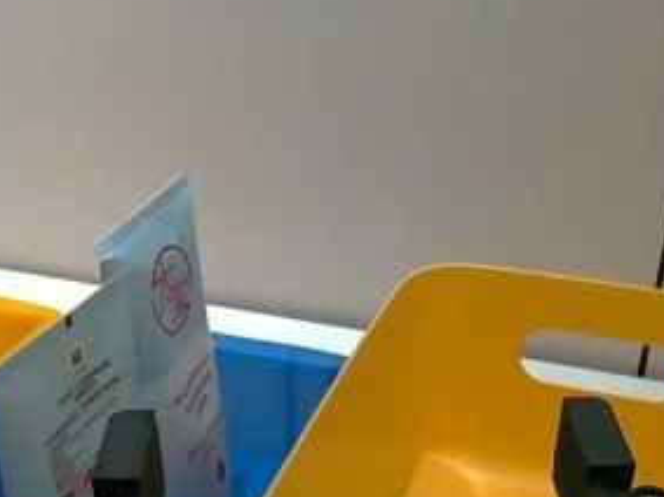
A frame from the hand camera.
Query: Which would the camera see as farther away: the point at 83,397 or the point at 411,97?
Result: I'd go with the point at 411,97.
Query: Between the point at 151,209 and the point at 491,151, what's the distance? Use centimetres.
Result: Best guess: 23.3 cm.
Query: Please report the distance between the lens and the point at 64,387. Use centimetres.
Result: Looks like 28.7 cm.
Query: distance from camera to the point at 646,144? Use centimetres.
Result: 48.5 cm, roughly.
